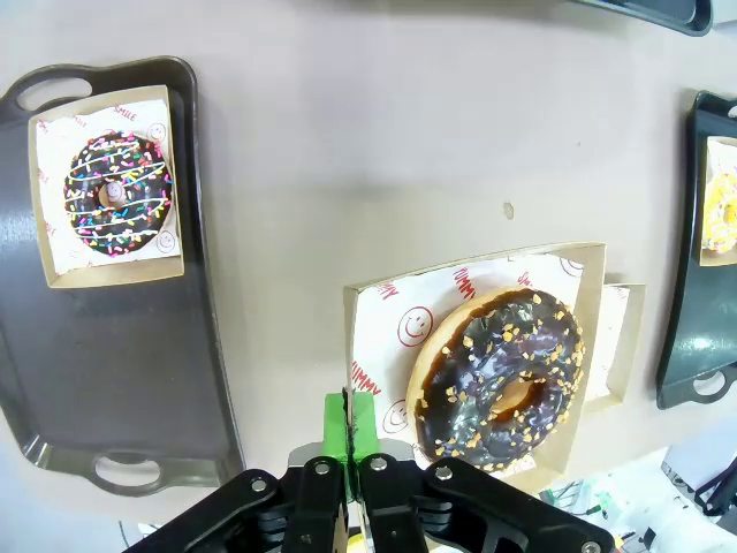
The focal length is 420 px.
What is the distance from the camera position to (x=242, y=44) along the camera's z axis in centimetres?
28.9

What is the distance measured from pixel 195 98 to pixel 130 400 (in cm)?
28.6

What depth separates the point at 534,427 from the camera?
0.168 metres

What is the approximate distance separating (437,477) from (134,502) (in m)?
0.469

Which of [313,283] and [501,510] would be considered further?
[313,283]

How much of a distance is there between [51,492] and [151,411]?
0.238 metres

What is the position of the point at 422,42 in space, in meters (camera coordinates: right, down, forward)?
(0.051, -0.202, 0.305)

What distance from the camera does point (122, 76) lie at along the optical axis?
0.264 m

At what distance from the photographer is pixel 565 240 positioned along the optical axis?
37.0cm

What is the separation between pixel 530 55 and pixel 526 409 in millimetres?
312

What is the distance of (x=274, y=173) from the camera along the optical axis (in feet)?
1.057

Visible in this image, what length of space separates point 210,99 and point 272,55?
0.200 feet

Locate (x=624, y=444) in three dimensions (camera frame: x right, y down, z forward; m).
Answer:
(0.368, 0.222, 0.472)

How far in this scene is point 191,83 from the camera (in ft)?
0.878

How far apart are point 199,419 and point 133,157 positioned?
25.0cm

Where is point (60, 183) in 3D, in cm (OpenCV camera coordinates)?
(-24.8, -8.3, 27.4)

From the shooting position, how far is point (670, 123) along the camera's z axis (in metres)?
0.347

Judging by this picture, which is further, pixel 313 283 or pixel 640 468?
pixel 640 468

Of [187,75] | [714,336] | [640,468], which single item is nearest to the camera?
[187,75]

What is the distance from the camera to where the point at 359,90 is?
31.2 cm

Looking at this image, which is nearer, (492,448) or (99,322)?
(492,448)

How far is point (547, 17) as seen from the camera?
0.307m

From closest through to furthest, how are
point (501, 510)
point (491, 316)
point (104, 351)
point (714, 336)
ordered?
1. point (501, 510)
2. point (491, 316)
3. point (104, 351)
4. point (714, 336)
